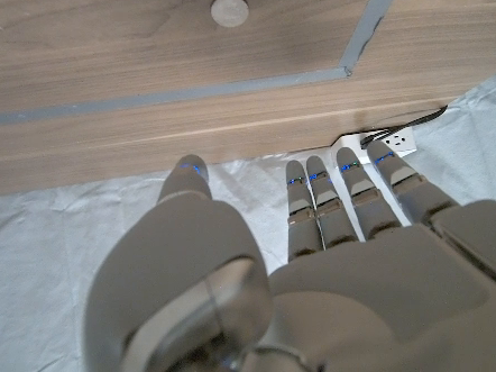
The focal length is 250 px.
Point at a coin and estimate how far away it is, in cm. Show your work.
Location: (229, 9)
Opposite edges: (211, 11), (248, 11)
Size in pixels = 248 - 211 = 37 px
Actual size ≈ 2.3 cm
Distance from the camera = focal length * actual size / size in pixels = 250 * 2.3 / 37 = 15.5 cm
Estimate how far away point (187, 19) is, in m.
0.16
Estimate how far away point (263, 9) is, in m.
0.16
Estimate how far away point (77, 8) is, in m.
0.14
